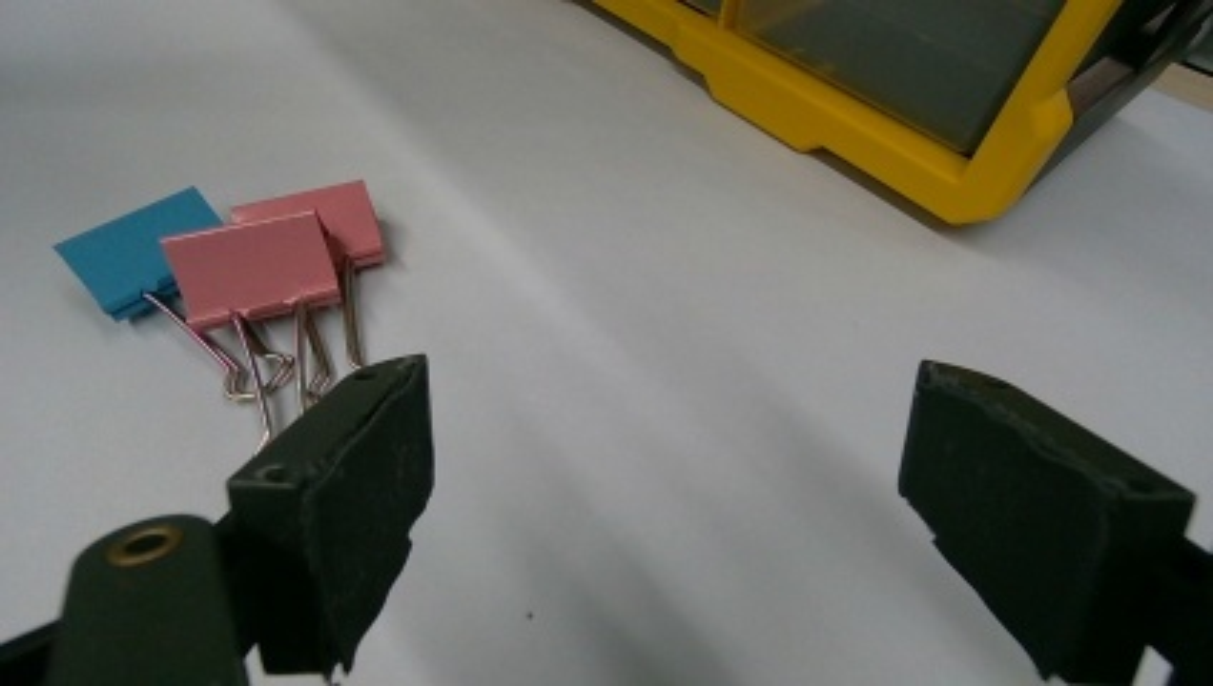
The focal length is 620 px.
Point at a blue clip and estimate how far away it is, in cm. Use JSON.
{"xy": [130, 244], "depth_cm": 18.7}
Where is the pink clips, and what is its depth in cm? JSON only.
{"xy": [264, 264], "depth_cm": 18.1}
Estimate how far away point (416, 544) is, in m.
0.153
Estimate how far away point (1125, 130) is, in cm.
27.7
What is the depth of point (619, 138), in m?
0.257
